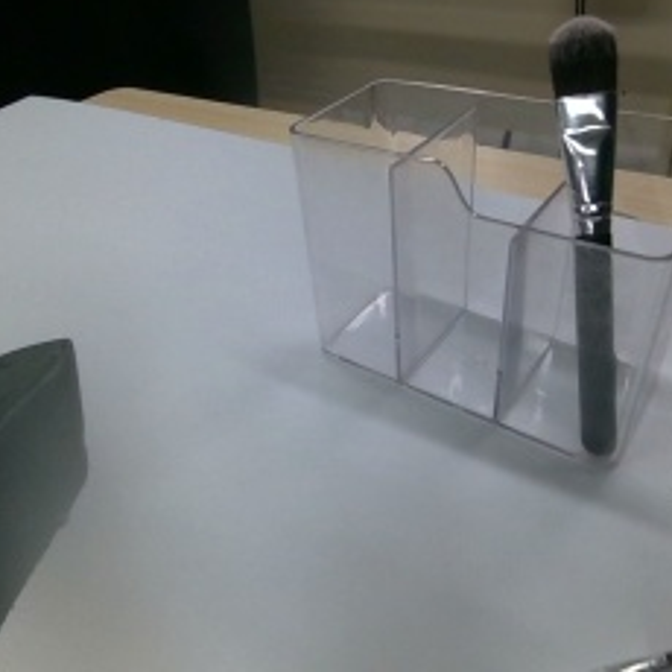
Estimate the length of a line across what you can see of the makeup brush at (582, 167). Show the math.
Real size ≈ 14.0 cm
Opposite edges: (582, 16), (582, 445)
Size in pixels = 445 − 16 = 429 px
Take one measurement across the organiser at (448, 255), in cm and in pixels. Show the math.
Real size ≈ 11.2 cm
Opposite edges: (430, 393), (522, 100)
Size in pixels = √((522 − 430)² + (393 − 100)²) = 307 px
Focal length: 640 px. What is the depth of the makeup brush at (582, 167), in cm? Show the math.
Depth = focal length × real size / size in pixels = 640 × 14.0 / 429 = 20.9 cm
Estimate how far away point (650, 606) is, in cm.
17.7
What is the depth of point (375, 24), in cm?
148.2
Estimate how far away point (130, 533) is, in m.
0.21
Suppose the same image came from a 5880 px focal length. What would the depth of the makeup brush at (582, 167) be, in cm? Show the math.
Depth = focal length × real size / size in pixels = 5880 × 14.0 / 429 = 191.9 cm
